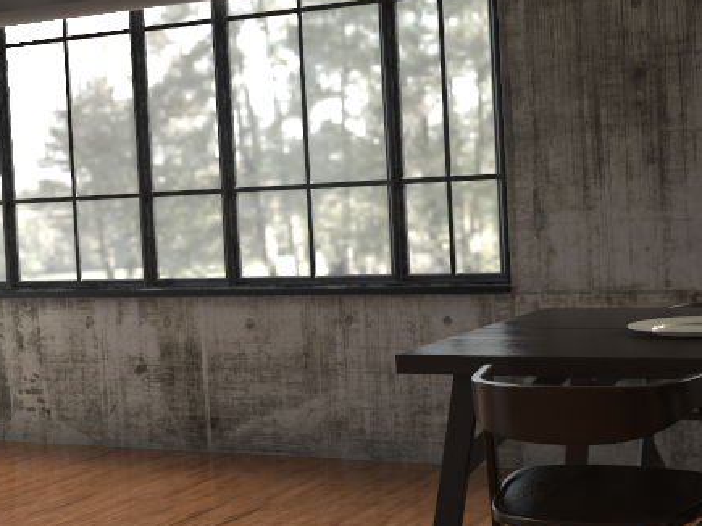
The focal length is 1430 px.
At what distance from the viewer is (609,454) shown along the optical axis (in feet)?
25.1

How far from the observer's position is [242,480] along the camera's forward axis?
311 inches

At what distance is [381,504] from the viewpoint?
7.17 m

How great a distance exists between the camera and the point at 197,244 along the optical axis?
8.82 m

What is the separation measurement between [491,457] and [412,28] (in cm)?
389

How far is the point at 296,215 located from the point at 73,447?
216 centimetres

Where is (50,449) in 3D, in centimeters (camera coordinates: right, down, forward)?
(-193, 120, 910)

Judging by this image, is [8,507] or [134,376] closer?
[8,507]

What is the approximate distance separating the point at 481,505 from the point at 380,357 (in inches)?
55.5

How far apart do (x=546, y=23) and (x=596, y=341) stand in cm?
293

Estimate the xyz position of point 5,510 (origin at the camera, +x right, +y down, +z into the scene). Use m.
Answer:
(-1.80, 1.29, 7.37)

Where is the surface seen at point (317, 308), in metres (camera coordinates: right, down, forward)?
(-0.20, 0.27, 8.36)

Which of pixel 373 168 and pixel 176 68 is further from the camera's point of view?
pixel 176 68

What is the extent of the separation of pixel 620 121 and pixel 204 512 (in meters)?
2.93

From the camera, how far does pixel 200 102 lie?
873 cm

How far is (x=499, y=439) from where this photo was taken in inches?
196

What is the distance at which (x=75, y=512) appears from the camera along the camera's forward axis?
7.26 meters

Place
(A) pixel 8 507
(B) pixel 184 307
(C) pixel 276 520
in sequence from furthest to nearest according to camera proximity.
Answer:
(B) pixel 184 307
(A) pixel 8 507
(C) pixel 276 520

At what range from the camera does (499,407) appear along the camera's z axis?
431cm

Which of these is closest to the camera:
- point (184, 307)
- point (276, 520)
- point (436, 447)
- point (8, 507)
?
point (276, 520)

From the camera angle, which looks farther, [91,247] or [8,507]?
[91,247]

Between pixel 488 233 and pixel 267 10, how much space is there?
190 centimetres

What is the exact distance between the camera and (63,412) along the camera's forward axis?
925cm
